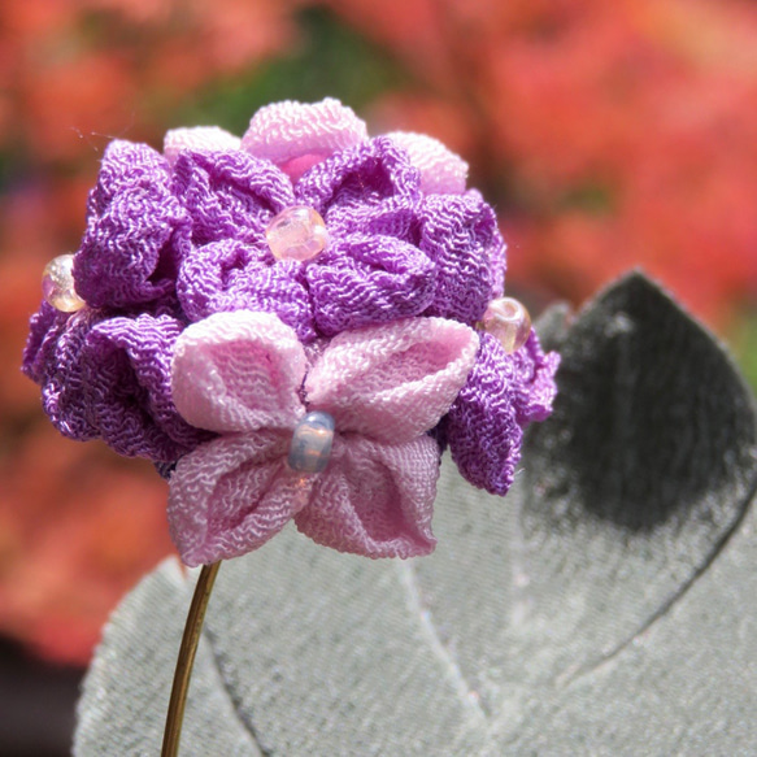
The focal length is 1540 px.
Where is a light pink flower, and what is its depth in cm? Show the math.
Pixel: (268, 409)
Edge pixels: (174, 471), (462, 383)
Span in pixels = √((462 - 174)² + (471 - 383)²) = 301 px
Real span ≈ 1.5 cm
Distance = focal length · real span / span in pixels = 1540 · 1.5 / 301 = 7.7 cm
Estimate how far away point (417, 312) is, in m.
0.078
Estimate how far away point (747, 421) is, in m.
0.103
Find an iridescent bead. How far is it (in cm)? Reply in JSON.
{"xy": [296, 234], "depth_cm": 7.8}
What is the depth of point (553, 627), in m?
0.104
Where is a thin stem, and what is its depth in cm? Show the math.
Pixel: (187, 660)
Edge pixels: (166, 756), (208, 566)
Span in pixels = √((208 - 166)² + (756 - 566)²) = 195 px
Real span ≈ 1.1 cm
Distance = focal length · real span / span in pixels = 1540 · 1.1 / 195 = 8.7 cm
